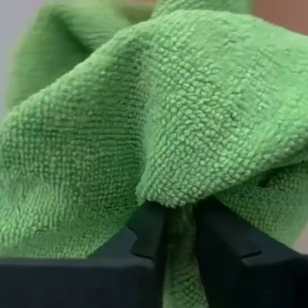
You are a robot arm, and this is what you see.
Operator: Looking at this photo, what's the depth of the green towel near (x=206, y=119)? Measure in millimeters.
Robot: 75 millimeters
Operator: Estimate how far from the lens the surface at (x=222, y=94) is. Measure in millimeters.
Robot: 74 millimeters
Operator: how far apart the green towel near (x=206, y=119) and the surface at (x=186, y=93)
Measure in millimeters.
Robot: 9 millimeters
Operator: Estimate how far from the lens the surface at (x=54, y=51) is. Measure in millimeters.
Robot: 117 millimeters
Operator: Along the viewing direction, how far away is the surface at (x=263, y=131)? Measure in millimeters.
Robot: 71 millimeters
Operator: Measure how far the surface at (x=222, y=94) and the surface at (x=263, y=131) are from each other. Measure in millimeters.
Robot: 14 millimeters
Operator: distance camera the surface at (x=18, y=214)
Measure in millimeters.
Robot: 91 millimeters
